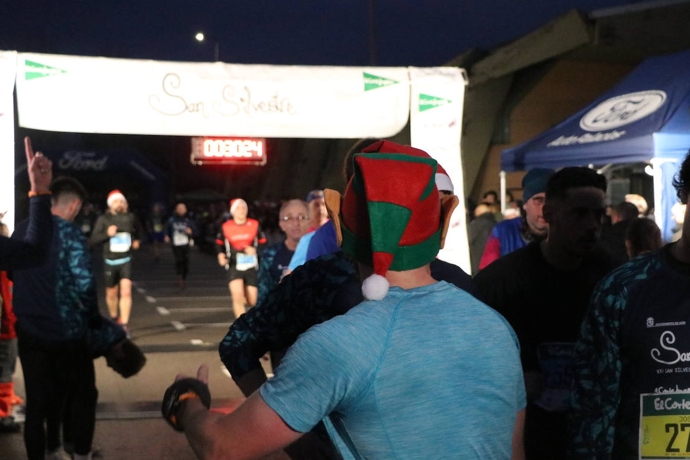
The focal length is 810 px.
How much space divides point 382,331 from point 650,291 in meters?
1.17

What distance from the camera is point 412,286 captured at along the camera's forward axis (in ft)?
5.73

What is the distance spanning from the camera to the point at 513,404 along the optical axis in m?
1.81

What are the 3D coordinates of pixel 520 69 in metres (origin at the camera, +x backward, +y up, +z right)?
(-22.90, 4.53, 4.97)

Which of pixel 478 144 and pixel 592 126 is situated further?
pixel 478 144

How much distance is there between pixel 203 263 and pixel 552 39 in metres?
15.4

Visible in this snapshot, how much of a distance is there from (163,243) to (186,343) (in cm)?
3220

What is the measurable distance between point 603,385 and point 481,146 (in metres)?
22.8

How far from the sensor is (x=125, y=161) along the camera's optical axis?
45.2 metres

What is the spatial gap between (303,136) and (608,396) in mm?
5026

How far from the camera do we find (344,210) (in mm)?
1782

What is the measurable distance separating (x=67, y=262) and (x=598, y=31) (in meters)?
17.6

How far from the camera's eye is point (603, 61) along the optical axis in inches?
900

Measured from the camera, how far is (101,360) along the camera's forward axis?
35.2ft

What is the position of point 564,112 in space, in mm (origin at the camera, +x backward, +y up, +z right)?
(-23684, 3434, 6422)

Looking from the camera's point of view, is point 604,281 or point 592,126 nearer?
point 604,281

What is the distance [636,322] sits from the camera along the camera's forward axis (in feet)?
7.95

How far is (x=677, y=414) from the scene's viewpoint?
2.34 metres

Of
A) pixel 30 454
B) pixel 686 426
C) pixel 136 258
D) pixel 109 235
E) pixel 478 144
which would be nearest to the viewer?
pixel 686 426

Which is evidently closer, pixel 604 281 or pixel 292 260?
pixel 604 281

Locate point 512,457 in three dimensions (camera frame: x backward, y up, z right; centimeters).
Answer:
(-192, -54, 40)

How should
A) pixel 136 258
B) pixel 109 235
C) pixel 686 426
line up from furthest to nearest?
pixel 136 258, pixel 109 235, pixel 686 426

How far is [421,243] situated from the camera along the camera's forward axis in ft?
5.68
